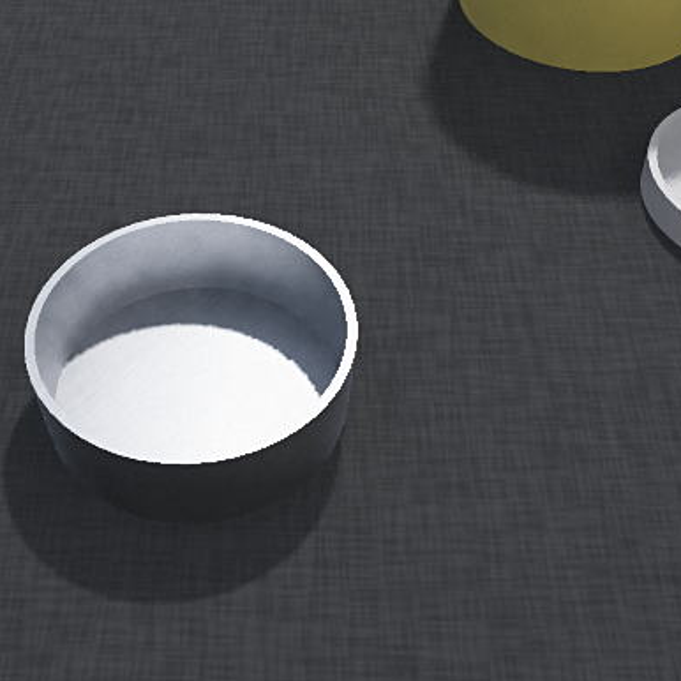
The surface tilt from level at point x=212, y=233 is 88 deg.
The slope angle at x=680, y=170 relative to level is 0 deg.
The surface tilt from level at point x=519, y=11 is 88 deg.
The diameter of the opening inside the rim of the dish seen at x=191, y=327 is 7.4 cm.
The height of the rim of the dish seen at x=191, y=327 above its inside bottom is 2.4 cm.
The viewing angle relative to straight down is 41 deg.
